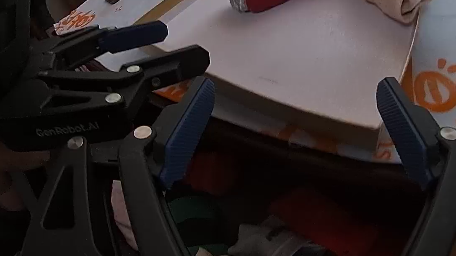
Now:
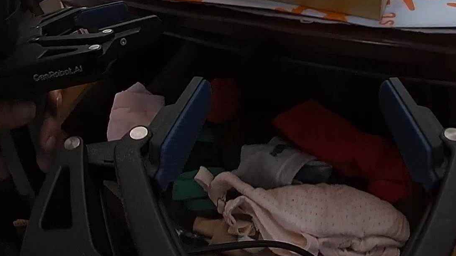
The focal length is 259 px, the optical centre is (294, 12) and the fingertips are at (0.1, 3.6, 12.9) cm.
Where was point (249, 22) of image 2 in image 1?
[233, 134]
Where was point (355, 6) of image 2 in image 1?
[347, 139]
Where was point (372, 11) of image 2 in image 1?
[366, 143]
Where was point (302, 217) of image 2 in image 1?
out of view
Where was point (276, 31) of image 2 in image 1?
[263, 148]
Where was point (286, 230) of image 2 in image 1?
out of view
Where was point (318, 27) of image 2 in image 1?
[307, 152]
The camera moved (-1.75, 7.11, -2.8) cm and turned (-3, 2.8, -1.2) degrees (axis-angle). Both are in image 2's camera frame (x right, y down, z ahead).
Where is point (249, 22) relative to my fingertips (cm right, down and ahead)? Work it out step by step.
Match in image 1: (233, 134)
Lens distortion: too large to triangulate
Depth ~ 19.6 cm
Right of the camera = (x - centre x) * depth / focal length = (249 - 294) * 19.6 / 259 = -3.4 cm
Down from the camera = (y - centre y) * depth / focal length = (22 - 12) * 19.6 / 259 = 0.8 cm
From the fingertips = (right, down, depth) - fingertips = (-3.4, 0.8, 19.6) - (0.1, 3.6, 12.9) = (-3.5, -2.8, 6.7) cm
If I closed now, would that point be between the fingertips? no
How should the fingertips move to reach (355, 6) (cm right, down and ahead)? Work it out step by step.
Match in image 1: (347, 139)
Lens distortion: too large to triangulate
Depth ~ 16.9 cm
Right of the camera = (x - centre x) * depth / focal length = (355 - 294) * 16.9 / 259 = 4.0 cm
Down from the camera = (y - centre y) * depth / focal length = (6 - 12) * 16.9 / 259 = -0.4 cm
From the fingertips = (right, down, depth) - fingertips = (4.0, -0.4, 16.9) - (0.1, 3.6, 12.9) = (3.9, -4.0, 4.0) cm
If I closed now, would that point be between the fingertips? no
